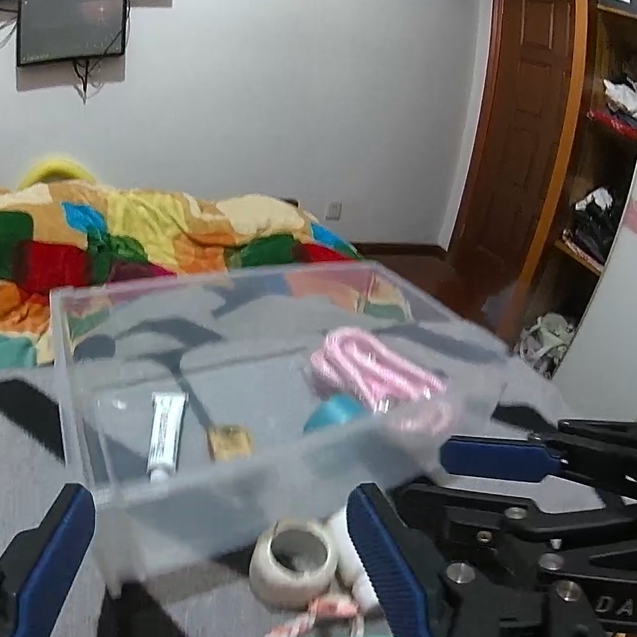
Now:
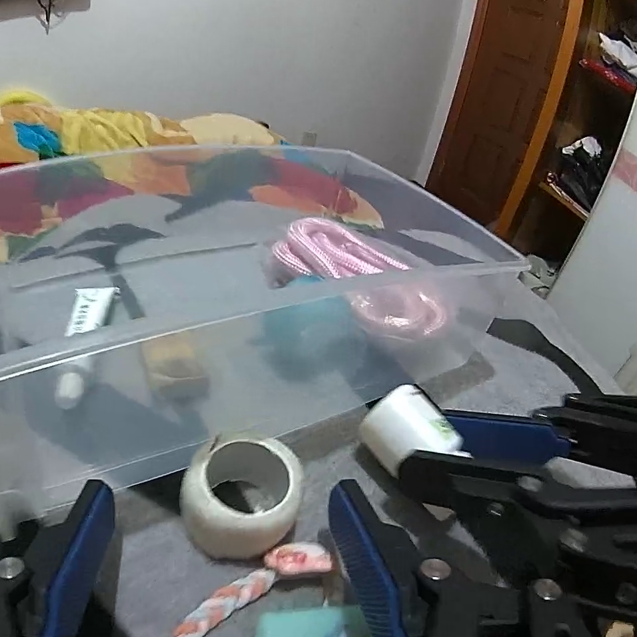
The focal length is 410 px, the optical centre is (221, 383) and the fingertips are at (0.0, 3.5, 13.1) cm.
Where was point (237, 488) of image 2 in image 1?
[289, 557]
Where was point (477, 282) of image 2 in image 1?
[481, 373]
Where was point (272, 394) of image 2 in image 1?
[313, 485]
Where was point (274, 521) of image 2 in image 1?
[316, 581]
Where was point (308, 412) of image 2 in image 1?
[340, 496]
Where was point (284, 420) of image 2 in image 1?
[322, 503]
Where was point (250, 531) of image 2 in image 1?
[299, 588]
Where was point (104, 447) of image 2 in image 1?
[190, 529]
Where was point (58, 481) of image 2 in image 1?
[155, 555]
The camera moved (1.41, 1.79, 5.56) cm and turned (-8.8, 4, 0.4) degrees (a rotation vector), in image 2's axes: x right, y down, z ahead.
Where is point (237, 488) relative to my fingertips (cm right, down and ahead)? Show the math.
Same point in image 1: (289, 557)
Lens distortion: too large to triangulate
Estimated depth ≈ 14.6 cm
Right of the camera = (x − centre x) × depth / focal length = (237 − 221) × 14.6 / 410 = 0.6 cm
Down from the camera = (y − centre y) × depth / focal length = (488 − 383) × 14.6 / 410 = 3.7 cm
Offset = (right, down, depth) − fingertips = (0.6, 3.7, 14.6) − (0.0, 3.5, 13.1) = (0.6, 0.2, 1.5) cm
Between the fingers? maybe
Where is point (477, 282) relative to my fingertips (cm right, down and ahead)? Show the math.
Same point in image 1: (481, 373)
Lens distortion: too large to triangulate
Estimated depth ≈ 14.8 cm
Right of the camera ≈ 11.0 cm
Down from the camera ≈ -4.4 cm
Offset = (right, down, depth) − fingertips = (11.0, -4.4, 14.8) − (0.0, 3.5, 13.1) = (11.0, -7.9, 1.7) cm
Between the fingers? no
